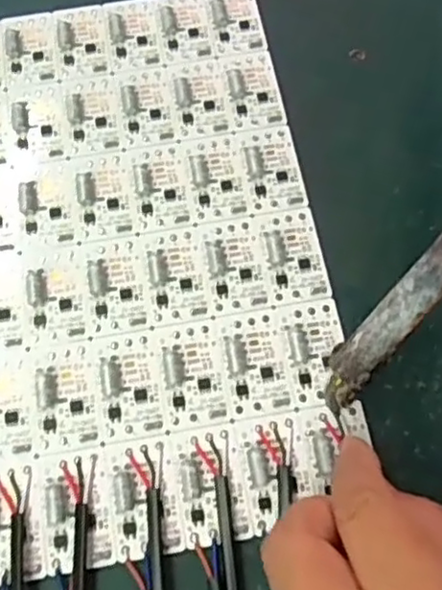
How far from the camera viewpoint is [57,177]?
0.28 meters

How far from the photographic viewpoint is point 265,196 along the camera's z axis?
0.28 metres

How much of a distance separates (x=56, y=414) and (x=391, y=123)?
0.638 ft

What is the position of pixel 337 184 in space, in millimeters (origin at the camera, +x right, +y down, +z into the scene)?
(52, -50, 287)

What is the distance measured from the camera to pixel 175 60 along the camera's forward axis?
0.954ft

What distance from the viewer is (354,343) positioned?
0.24 meters

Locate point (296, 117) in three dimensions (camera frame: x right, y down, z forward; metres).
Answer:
(0.036, -0.083, 0.291)

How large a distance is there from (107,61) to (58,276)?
0.11m

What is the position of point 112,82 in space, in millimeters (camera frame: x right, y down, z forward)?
(-51, -100, 285)

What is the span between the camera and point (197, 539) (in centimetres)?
26.0

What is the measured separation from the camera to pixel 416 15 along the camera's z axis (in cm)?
30.2

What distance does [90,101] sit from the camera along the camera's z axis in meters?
0.28

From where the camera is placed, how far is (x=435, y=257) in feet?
0.74

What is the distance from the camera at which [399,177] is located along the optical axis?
0.29 m

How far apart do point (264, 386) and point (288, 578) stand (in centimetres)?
7.4

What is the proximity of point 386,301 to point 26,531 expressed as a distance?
0.16 meters

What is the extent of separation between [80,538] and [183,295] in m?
0.10

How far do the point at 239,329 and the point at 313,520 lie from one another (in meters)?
0.08
